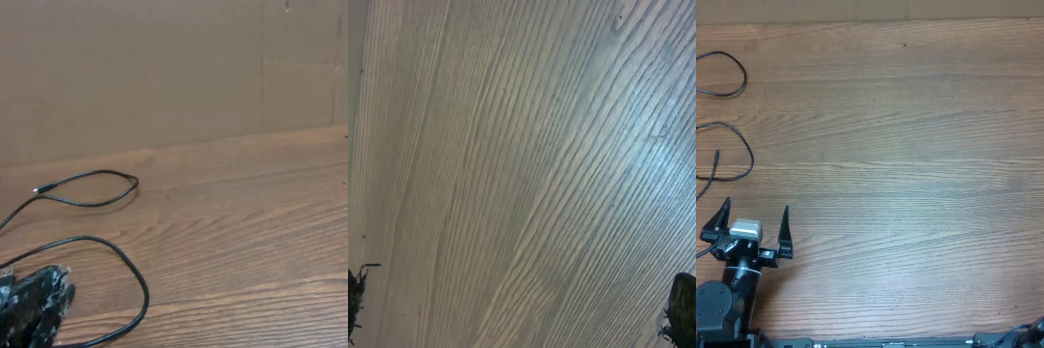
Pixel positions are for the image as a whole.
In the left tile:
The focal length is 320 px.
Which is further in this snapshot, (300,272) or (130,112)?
(130,112)

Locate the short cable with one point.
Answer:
(135, 181)

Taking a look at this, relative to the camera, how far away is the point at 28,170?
2.036 ft

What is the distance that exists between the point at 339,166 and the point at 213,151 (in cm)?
21.9

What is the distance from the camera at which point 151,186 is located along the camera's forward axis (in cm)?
50.1

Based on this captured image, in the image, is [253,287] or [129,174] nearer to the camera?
[253,287]

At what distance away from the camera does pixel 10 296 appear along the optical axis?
0.260ft

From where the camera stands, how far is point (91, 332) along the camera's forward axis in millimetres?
291

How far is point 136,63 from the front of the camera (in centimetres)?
56.4

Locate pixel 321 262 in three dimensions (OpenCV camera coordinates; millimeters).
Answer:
(153, 92, 306)

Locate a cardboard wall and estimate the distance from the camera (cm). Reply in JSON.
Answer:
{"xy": [200, 67], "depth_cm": 56.4}

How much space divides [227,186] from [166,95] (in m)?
0.226

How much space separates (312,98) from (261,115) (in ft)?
0.350

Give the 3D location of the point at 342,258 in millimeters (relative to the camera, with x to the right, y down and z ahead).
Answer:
(175, 89, 304)

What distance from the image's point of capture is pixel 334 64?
1.823ft

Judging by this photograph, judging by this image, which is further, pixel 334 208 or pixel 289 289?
pixel 334 208

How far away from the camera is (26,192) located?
0.545 meters

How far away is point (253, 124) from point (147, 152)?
216mm

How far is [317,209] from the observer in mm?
380
